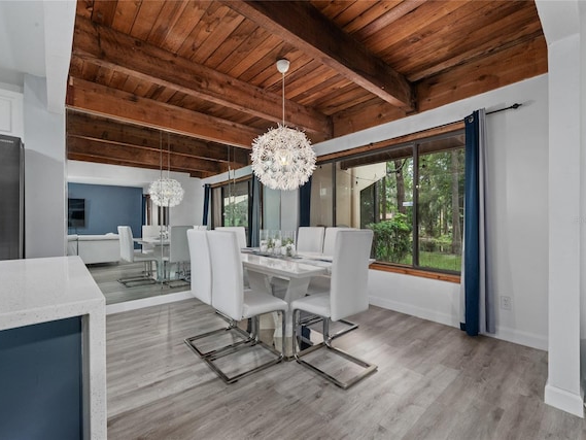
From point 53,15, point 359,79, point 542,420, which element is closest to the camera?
point 53,15

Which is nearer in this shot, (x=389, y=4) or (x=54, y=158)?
(x=389, y=4)

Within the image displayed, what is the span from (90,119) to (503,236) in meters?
4.75

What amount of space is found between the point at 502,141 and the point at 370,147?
58.1 inches

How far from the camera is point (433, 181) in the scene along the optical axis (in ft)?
11.3

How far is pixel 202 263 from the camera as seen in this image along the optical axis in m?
2.49

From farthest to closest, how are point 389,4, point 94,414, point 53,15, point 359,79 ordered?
point 359,79
point 389,4
point 53,15
point 94,414

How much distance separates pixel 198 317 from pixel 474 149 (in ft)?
11.2

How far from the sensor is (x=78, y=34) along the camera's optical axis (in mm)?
2058

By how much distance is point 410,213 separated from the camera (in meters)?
3.64

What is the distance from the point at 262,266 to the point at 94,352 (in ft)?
5.80

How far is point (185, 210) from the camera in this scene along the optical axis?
412cm

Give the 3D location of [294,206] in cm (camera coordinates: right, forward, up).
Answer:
(1, 480, 23)

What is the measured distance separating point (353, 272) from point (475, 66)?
2523 mm

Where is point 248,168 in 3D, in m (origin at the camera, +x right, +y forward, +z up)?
(-0.78, 4.91, 0.89)

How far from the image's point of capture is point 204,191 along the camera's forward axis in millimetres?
4409

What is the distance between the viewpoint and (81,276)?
3.27 ft

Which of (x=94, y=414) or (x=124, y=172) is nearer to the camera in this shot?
(x=94, y=414)

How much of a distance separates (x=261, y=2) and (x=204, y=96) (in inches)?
52.7

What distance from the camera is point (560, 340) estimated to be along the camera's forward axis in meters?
1.82

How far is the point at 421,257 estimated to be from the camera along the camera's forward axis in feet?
11.6

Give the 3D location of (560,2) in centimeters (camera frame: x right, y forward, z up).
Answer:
(138, 153, 113)

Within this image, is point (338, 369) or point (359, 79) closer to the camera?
point (338, 369)
